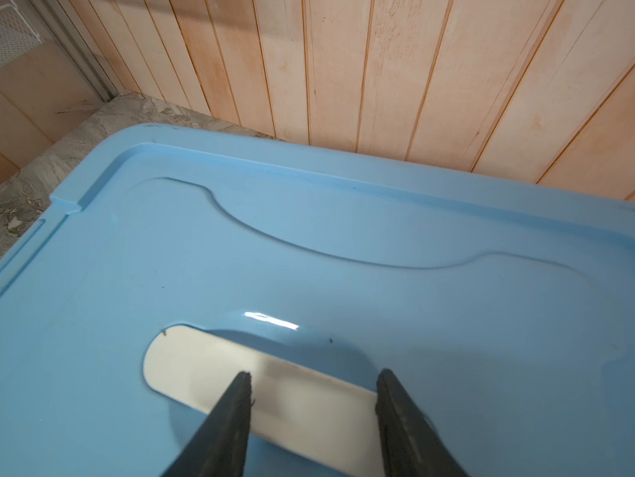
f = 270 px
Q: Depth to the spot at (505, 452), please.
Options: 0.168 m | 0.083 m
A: 0.083 m
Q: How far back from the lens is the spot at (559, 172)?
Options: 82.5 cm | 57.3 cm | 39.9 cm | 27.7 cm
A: 27.7 cm
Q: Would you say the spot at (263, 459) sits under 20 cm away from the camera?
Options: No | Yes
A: Yes
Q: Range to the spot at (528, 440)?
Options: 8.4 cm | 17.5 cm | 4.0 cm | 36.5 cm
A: 8.4 cm
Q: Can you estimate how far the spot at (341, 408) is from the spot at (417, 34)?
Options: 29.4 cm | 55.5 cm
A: 29.4 cm
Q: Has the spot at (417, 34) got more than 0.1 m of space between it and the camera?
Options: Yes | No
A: Yes
